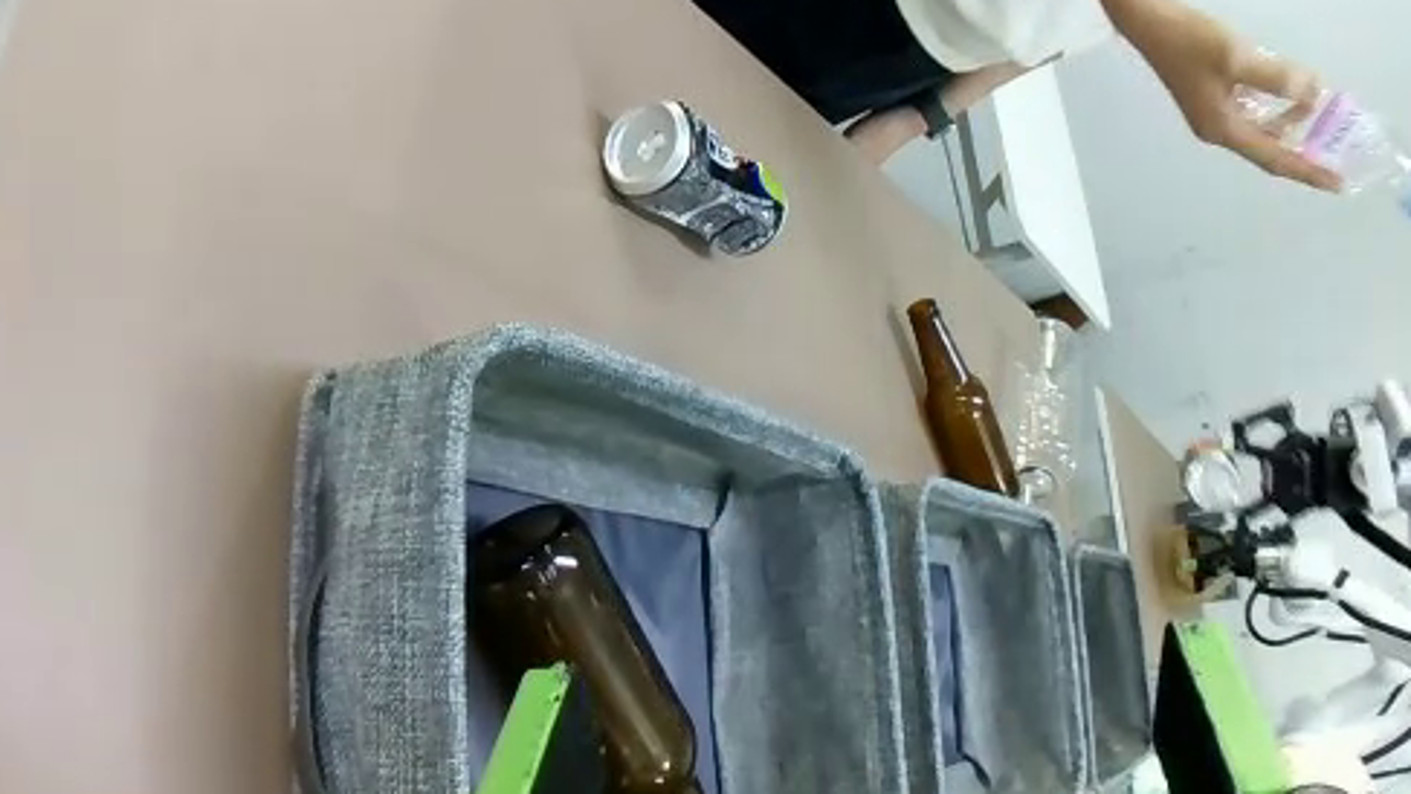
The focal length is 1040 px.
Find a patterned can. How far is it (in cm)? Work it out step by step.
Pixel: (670, 163)
Edges: (663, 219), (722, 144)
Size in the image = √((722 - 663)² + (219 - 144)²) = 95 px
True size ≈ 4.9 cm
Distance from the camera = focal length · true size / size in the image = 1040 · 4.9 / 95 = 53.6 cm
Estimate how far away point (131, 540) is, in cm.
26.7
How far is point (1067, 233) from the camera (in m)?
1.622
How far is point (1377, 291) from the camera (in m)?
3.178
